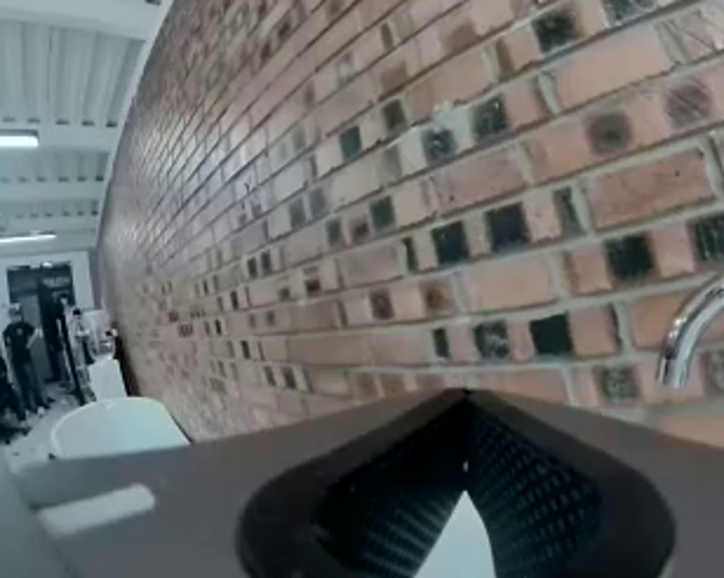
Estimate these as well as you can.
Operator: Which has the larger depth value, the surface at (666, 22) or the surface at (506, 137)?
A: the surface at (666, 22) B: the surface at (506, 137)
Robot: B
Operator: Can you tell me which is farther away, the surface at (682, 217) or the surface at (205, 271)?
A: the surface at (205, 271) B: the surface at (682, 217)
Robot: A
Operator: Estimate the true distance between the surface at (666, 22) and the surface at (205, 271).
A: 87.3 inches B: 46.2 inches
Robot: B
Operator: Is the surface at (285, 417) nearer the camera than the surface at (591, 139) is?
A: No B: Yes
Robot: A
